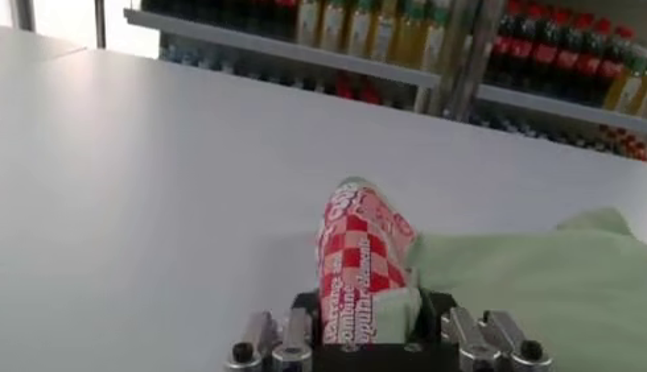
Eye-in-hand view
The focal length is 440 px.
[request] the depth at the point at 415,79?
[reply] Maybe 1.25 m.
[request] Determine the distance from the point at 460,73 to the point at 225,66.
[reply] Looks like 0.70 m.
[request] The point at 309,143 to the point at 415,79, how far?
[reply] They're about 0.90 m apart.
